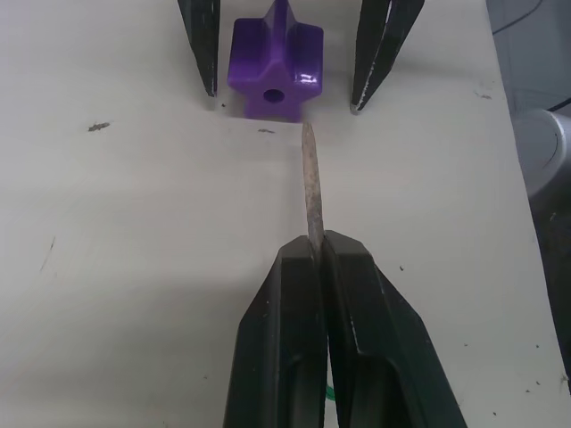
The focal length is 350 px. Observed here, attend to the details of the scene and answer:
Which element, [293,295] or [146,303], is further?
[146,303]

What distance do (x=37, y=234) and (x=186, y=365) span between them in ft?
0.211

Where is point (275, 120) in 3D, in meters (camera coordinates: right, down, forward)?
(-0.004, -0.035, 0.135)

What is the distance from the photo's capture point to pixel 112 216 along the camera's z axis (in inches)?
4.55

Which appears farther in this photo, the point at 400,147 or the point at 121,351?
the point at 400,147

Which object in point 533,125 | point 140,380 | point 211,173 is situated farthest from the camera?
point 533,125

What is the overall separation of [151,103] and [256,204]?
0.189 ft

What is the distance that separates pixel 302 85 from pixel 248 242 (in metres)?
0.055

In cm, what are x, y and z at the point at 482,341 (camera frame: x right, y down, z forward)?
(6.4, 4.2, 11.2)

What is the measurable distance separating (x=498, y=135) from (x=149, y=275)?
144 millimetres

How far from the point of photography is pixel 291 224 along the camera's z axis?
0.119 meters

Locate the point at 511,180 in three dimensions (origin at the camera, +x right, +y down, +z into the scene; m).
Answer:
(0.088, -0.012, 0.135)

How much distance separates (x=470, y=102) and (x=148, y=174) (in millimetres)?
133

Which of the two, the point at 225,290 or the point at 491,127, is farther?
the point at 491,127

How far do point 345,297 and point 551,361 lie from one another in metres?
0.092

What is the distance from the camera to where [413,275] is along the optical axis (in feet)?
0.384

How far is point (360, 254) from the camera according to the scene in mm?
78

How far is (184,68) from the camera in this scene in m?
0.141

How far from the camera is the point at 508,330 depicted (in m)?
0.113

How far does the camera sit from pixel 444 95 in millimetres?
147

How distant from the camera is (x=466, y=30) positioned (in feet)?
0.536

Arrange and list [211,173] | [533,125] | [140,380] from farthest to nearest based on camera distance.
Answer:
[533,125]
[211,173]
[140,380]

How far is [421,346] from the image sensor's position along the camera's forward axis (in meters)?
0.062
